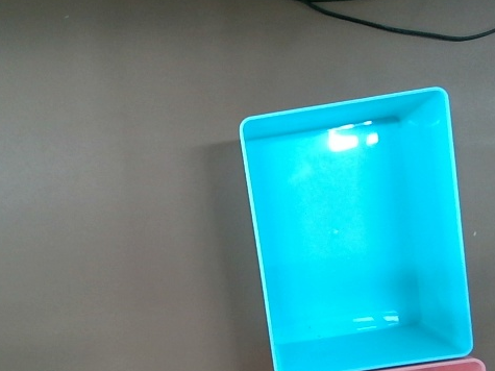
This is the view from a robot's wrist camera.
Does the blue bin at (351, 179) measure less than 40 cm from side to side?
Yes.
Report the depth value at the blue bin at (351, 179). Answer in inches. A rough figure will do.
Close to 22 in.
